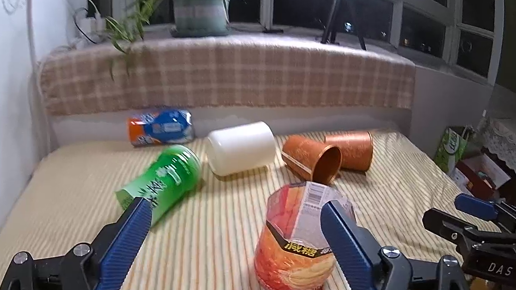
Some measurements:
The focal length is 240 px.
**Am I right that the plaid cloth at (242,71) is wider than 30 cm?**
No

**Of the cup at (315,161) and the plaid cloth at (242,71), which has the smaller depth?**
cup

